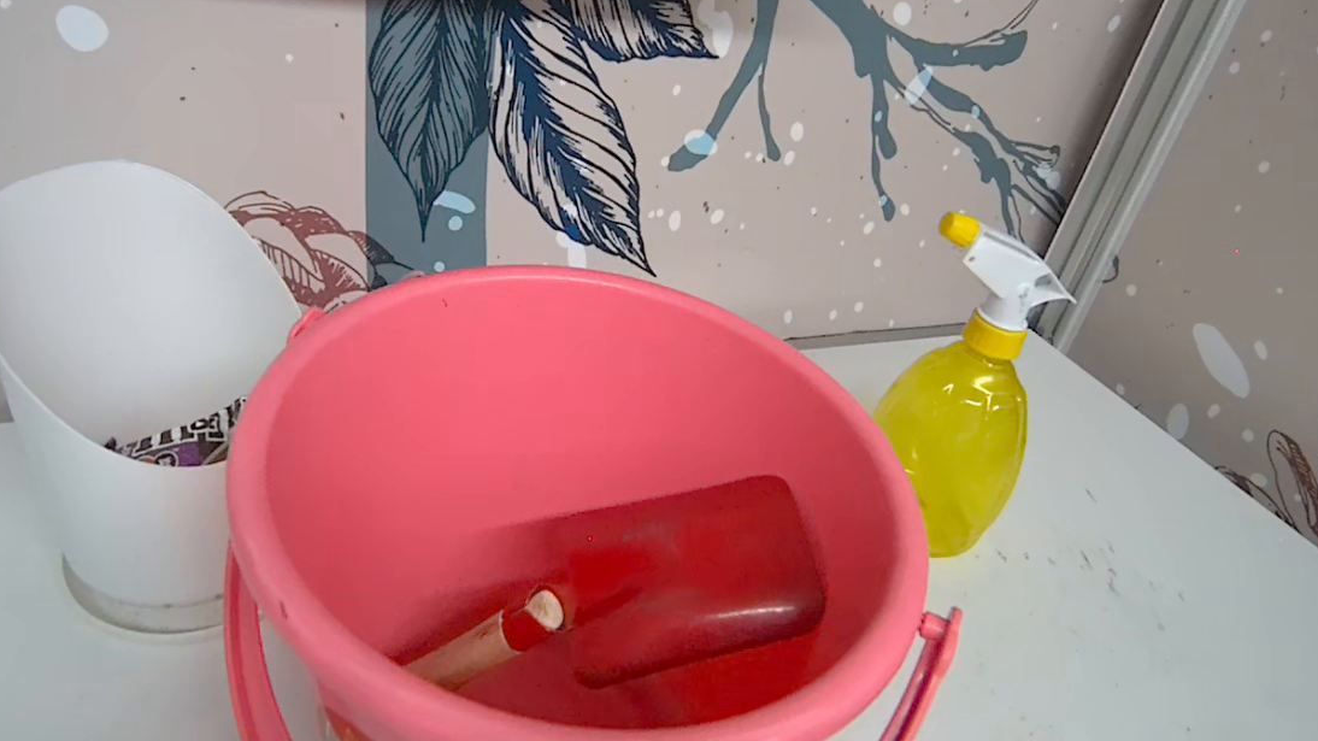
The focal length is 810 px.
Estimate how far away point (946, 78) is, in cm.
68.6
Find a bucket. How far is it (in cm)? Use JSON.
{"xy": [495, 398], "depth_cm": 34.2}
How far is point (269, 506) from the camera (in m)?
0.215
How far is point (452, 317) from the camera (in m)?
0.322
